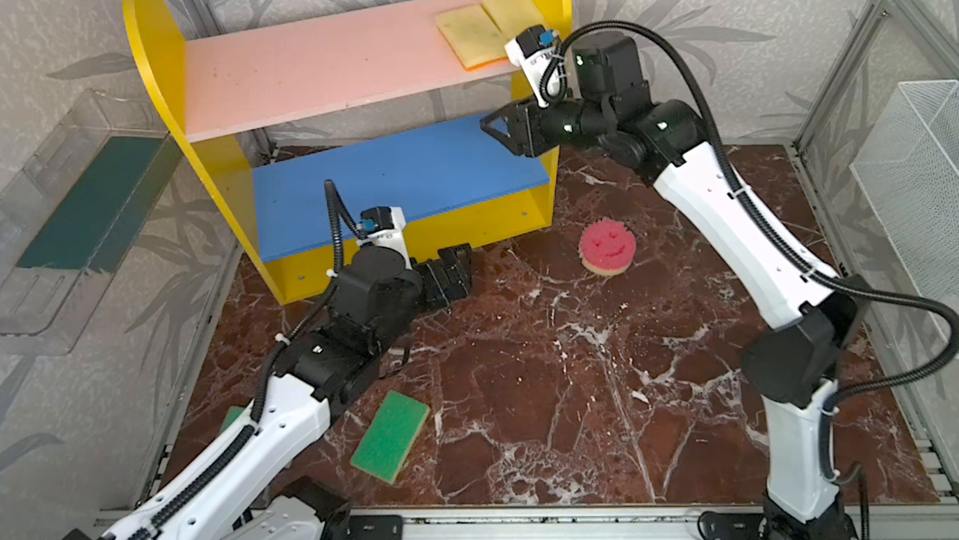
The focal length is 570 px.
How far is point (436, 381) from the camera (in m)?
0.903
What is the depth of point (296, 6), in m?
1.024
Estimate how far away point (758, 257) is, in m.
0.515
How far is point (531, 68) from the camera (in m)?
0.675
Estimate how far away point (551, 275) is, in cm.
103.1
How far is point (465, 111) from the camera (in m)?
1.217
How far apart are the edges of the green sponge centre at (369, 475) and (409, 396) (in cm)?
11.7
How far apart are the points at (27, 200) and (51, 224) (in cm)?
3.7
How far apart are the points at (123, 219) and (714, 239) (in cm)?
64.7
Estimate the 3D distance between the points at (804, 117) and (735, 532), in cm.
84.4
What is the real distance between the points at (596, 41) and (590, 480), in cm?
61.0
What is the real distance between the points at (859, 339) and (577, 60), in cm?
73.2
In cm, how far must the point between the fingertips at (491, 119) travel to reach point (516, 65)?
10.1
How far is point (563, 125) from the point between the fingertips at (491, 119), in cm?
13.4
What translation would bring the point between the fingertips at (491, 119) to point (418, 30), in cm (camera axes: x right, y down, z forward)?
-10.7, -13.4, 5.1
